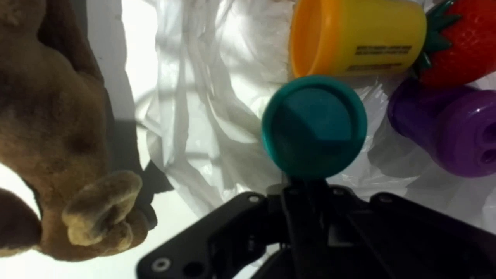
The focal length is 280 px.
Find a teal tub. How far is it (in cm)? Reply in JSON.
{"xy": [314, 128], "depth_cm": 13.3}
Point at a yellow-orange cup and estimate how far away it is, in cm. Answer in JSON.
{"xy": [372, 42], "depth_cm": 13.3}
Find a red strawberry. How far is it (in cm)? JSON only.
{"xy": [460, 46], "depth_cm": 13.3}
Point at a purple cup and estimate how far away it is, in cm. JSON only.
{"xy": [449, 128], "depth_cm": 14.0}
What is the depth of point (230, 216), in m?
0.108
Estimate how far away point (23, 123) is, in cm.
12.1
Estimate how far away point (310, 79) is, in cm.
12.5
